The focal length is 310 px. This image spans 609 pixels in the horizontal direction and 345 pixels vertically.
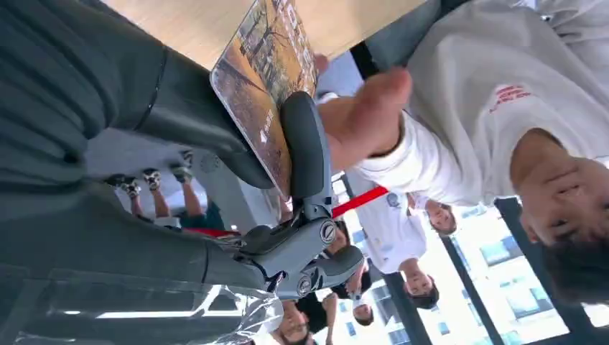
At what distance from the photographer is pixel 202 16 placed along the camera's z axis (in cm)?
41.1

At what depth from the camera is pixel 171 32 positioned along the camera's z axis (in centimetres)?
41.5

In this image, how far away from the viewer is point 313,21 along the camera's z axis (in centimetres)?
49.4

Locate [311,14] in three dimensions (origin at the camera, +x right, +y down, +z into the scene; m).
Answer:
(0.010, -0.248, 0.480)

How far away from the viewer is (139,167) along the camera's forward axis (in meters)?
2.215

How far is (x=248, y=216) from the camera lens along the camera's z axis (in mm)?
1240

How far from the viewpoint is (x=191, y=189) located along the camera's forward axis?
2411mm

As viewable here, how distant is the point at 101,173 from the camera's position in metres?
2.091

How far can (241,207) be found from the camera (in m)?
1.261

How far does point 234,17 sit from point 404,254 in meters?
1.691

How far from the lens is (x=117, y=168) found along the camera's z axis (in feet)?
6.946

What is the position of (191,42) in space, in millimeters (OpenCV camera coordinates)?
(-162, -189, 441)

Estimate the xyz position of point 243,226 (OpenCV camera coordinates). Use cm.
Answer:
(-24.3, 20.7, 123.7)
